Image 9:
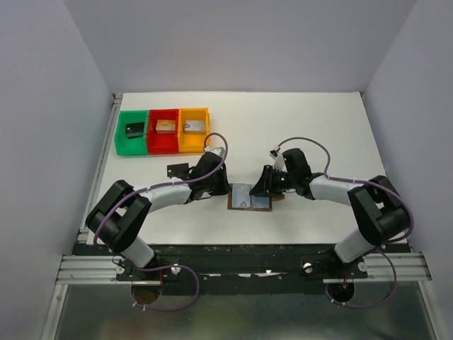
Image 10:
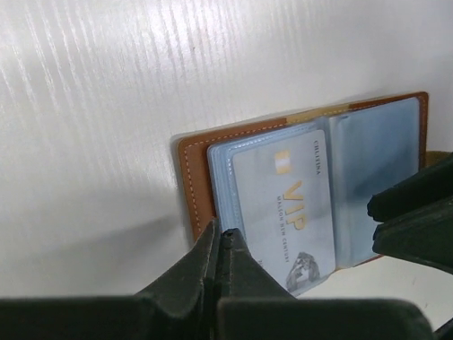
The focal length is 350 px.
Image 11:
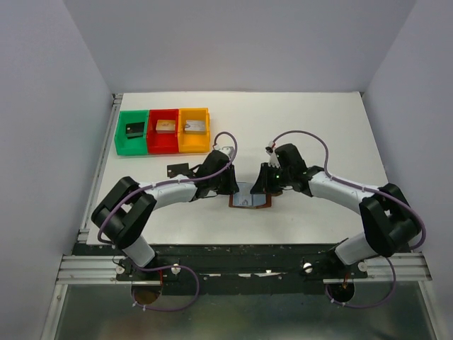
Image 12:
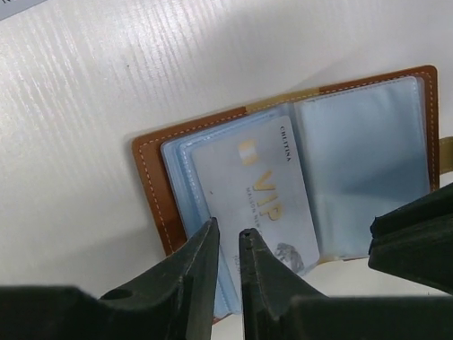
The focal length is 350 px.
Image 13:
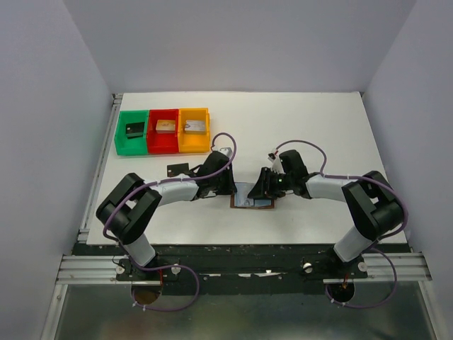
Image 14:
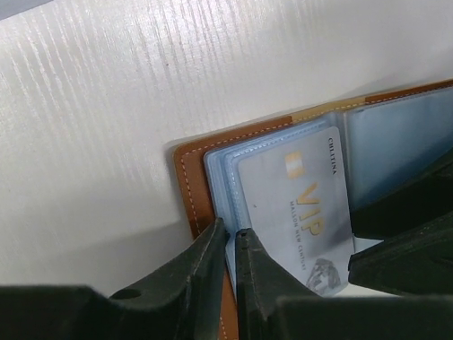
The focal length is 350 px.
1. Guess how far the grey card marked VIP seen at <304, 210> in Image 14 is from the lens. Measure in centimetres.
approximately 16.5 centimeters
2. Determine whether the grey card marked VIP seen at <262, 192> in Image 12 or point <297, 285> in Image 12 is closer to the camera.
point <297, 285> in Image 12
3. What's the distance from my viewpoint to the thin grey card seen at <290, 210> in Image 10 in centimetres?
approximately 17.9 centimeters
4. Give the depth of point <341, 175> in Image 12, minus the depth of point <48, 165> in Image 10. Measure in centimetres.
4.8 centimeters
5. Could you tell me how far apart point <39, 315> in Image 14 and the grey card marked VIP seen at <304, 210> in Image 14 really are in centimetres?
approximately 14.3 centimeters
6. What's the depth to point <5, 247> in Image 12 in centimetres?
approximately 14.1 centimeters
